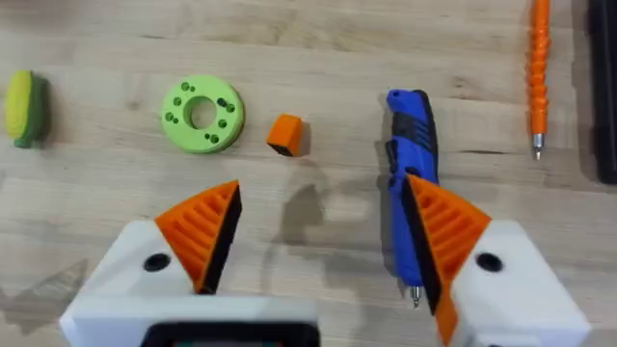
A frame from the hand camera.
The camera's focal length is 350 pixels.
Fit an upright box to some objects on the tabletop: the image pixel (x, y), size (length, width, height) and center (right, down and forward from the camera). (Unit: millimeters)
1. orange cube: [284, 136]; [39, 24, 89]; [-20, -37, 361] mm
2. green plastic ring: [228, 125]; [90, 87, 22]; [-117, -66, 401] mm

